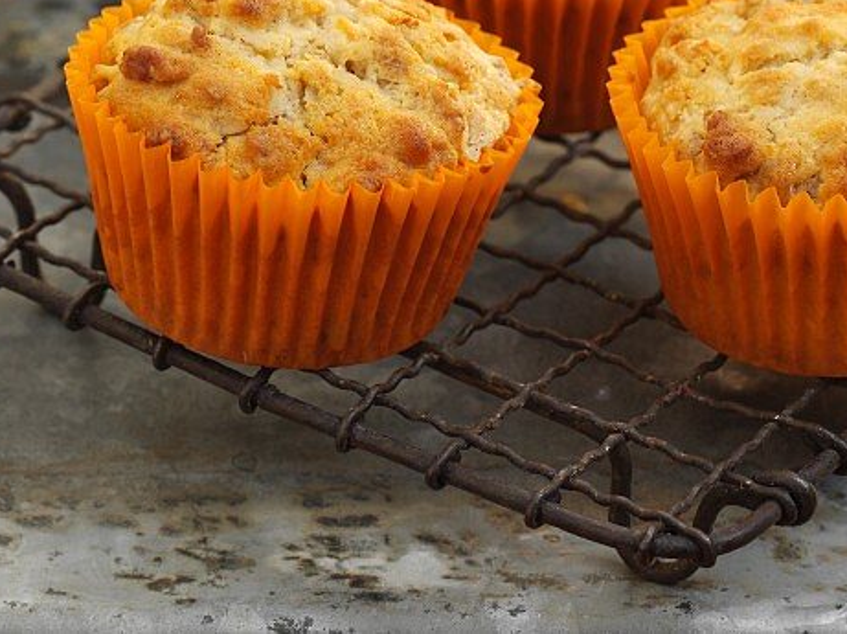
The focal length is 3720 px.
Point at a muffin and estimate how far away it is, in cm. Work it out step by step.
Pixel: (294, 155)
Endpoints: (79, 127), (504, 181)
Apparent size = √((504 − 79)² + (181 − 127)²) = 428 px
Real size ≈ 6.7 cm
Distance from the camera = focal length × real size ÷ apparent size = 3720 × 6.7 ÷ 428 = 58.2 cm
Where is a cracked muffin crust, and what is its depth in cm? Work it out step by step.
Pixel: (304, 74)
Endpoints: (105, 46), (515, 103)
Apparent size = √((515 − 105)² + (103 − 46)²) = 414 px
Real size ≈ 6.5 cm
Distance from the camera = focal length × real size ÷ apparent size = 3720 × 6.5 ÷ 414 = 58.4 cm
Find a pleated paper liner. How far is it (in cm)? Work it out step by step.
Pixel: (282, 234)
Endpoints: (96, 210), (467, 263)
Apparent size = √((467 − 96)² + (263 − 210)²) = 375 px
Real size ≈ 5.8 cm
Distance from the camera = focal length × real size ÷ apparent size = 3720 × 5.8 ÷ 375 = 57.5 cm
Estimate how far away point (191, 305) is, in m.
0.585
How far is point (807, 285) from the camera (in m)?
0.574
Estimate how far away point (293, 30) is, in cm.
59.0
